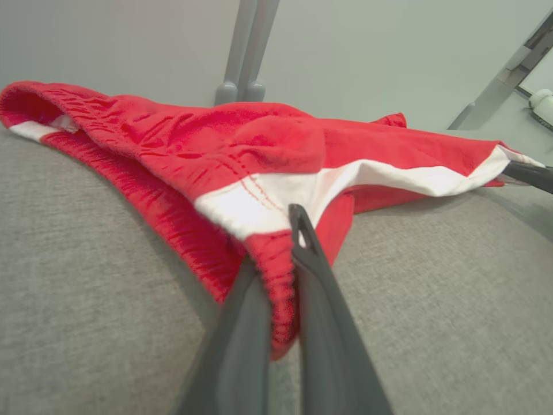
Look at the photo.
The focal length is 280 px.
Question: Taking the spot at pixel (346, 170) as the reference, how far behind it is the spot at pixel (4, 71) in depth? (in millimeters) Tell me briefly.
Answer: Roughly 180 millimetres.

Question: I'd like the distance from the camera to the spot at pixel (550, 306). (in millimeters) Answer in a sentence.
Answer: Its depth is about 153 millimetres.

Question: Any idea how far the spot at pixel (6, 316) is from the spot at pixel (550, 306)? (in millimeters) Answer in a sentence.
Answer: I get 245 millimetres.

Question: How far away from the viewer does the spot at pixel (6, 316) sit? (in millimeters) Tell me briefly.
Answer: 74 millimetres or so.

